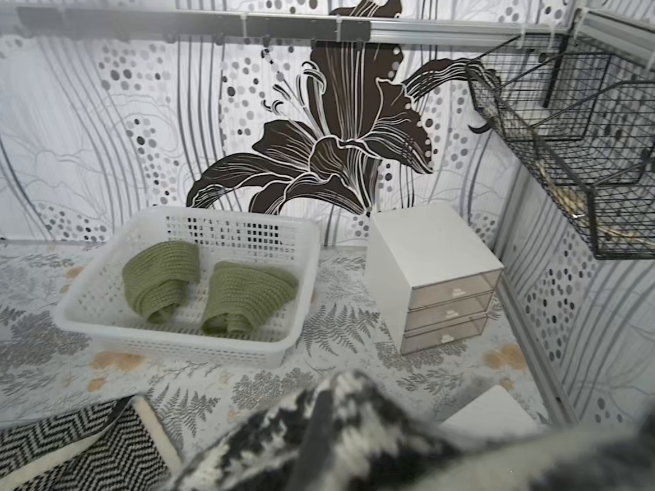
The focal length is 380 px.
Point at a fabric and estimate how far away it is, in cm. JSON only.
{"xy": [160, 272], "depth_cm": 62.6}
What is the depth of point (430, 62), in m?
0.655
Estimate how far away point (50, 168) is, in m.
0.750
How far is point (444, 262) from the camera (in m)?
0.573
